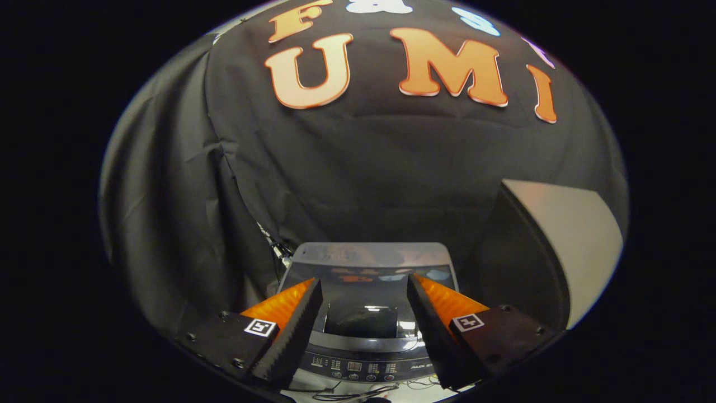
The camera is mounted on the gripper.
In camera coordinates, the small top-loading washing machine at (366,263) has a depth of 15 in.
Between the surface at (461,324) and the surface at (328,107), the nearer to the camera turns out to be the surface at (461,324).
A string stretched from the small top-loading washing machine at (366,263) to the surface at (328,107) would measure 22 in.
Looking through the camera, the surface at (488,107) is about 16 in away.
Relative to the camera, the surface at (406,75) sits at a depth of 15 in.
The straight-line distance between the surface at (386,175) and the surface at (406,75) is 16 in.
